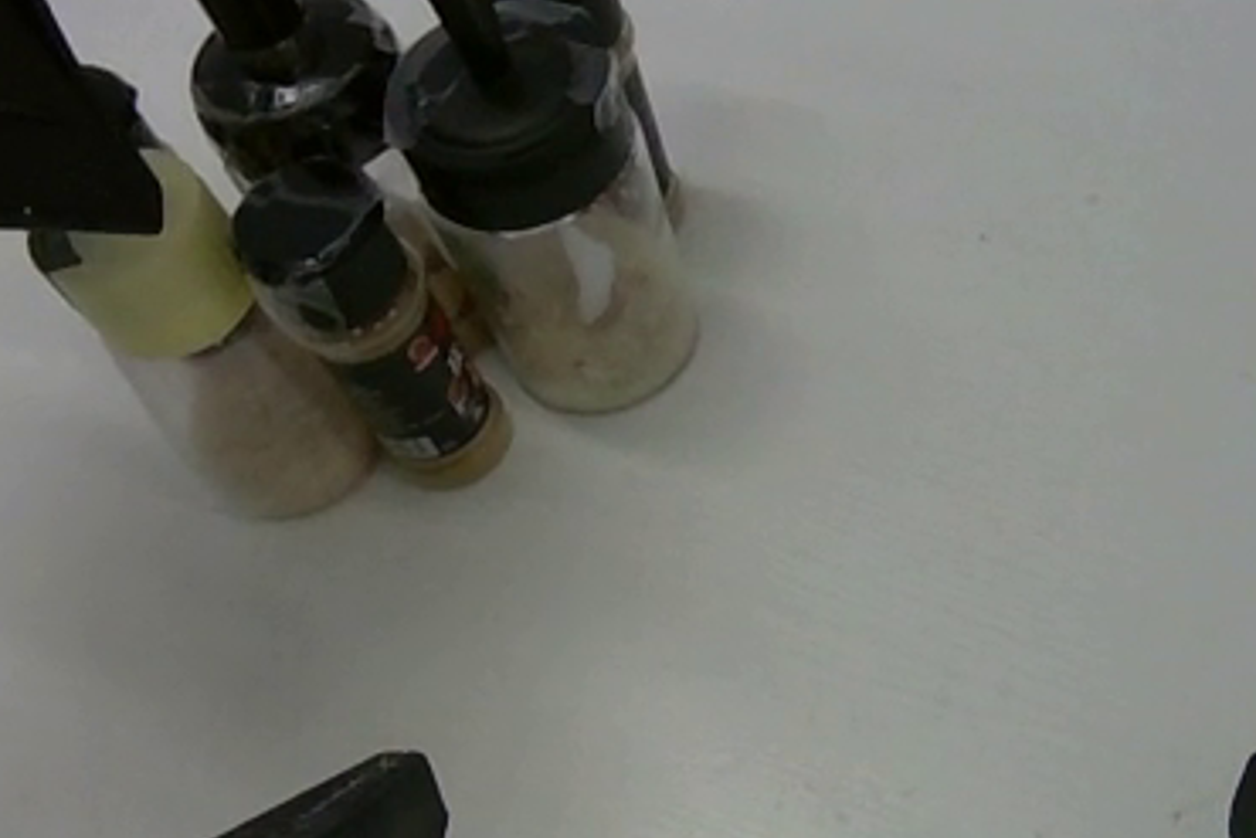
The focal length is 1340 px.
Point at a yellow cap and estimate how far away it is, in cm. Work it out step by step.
Position in the image: (171, 293)
Edges: (99, 328), (219, 208)
Apparent size = √((219 - 99)² + (328 - 208)²) = 170 px
Real size ≈ 4.4 cm
Depth = focal length × real size / apparent size = 1340 × 4.4 / 170 = 34.7 cm
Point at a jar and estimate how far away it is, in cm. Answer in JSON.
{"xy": [337, 276], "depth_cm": 33.5}
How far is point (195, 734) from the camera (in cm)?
39.0
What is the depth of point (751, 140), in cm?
47.2
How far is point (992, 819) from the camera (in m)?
0.352
